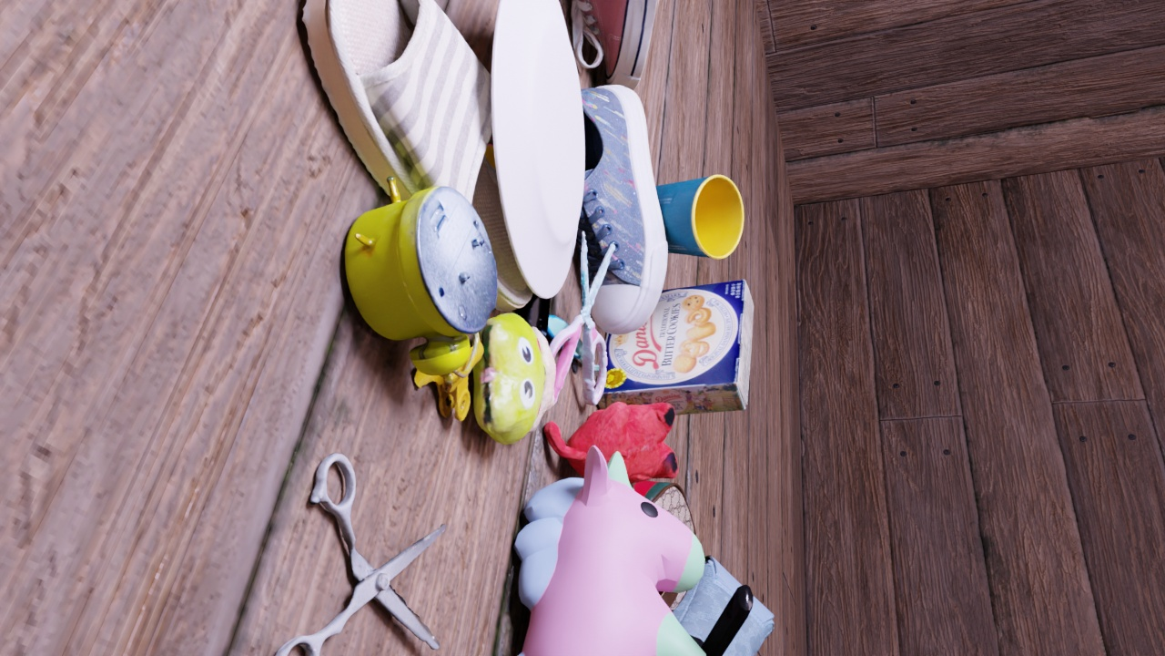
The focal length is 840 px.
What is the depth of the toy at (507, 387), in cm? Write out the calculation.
Edge pixels: (512, 313), (512, 444)
Actual size parallel to the image plane ~ 9.3 cm
Size in pixels = 444 - 313 = 131 px
Depth = focal length * actual size / size in pixels = 840 * 9.3 / 131 = 59.6 cm
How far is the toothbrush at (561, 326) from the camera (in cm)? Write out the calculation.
Edge pixels: (547, 321), (599, 367)
Actual size parallel to the image plane ~ 6.3 cm
Size in pixels = sqrt((599 - 547)**2 + (367 - 321)**2) = 69 px
Depth = focal length * actual size / size in pixels = 840 * 6.3 / 69 = 76.7 cm
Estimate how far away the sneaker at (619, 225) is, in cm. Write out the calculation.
Edge pixels: (605, 86), (635, 330)
Actual size parallel to the image plane ~ 22.8 cm
Size in pixels = sqrt((635 - 605)**2 + (330 - 86)**2) = 246 px
Depth = focal length * actual size / size in pixels = 840 * 22.8 / 246 = 77.9 cm
